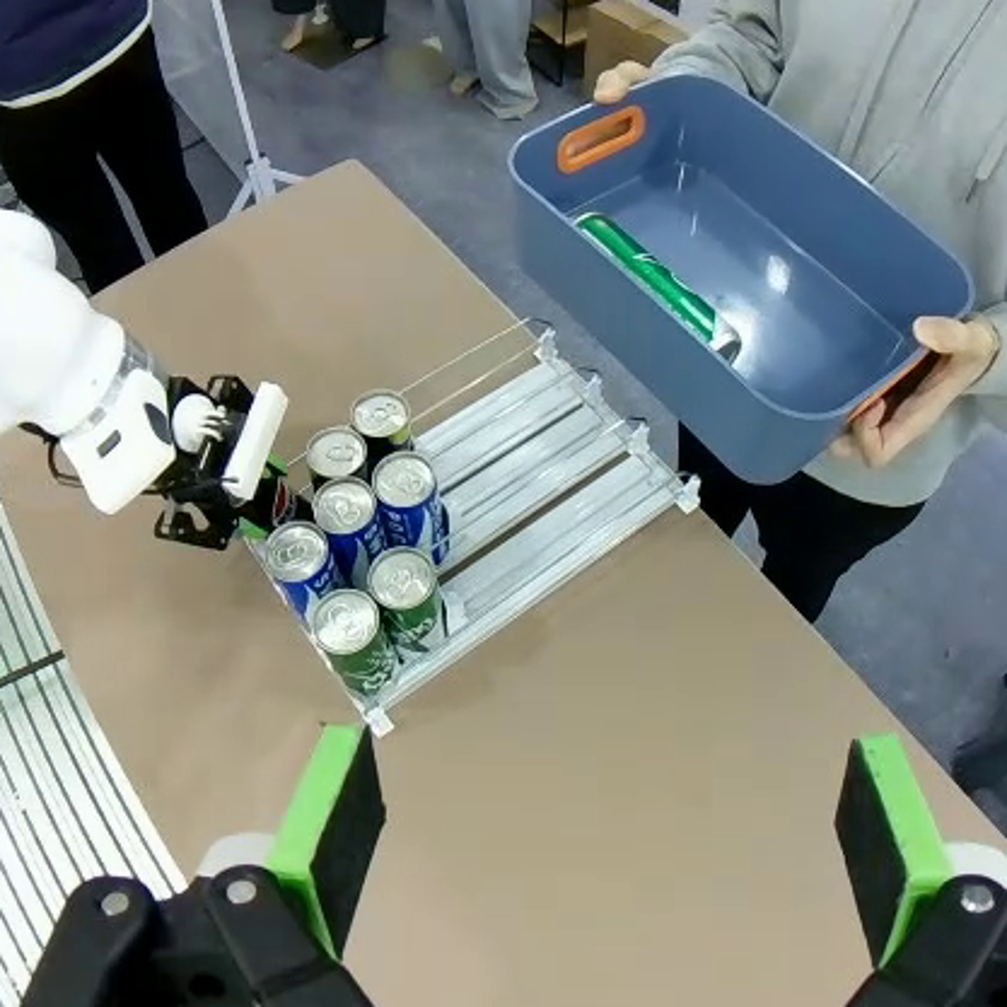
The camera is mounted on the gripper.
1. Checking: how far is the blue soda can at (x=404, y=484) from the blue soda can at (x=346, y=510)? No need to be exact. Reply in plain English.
That's roughly 5 cm.
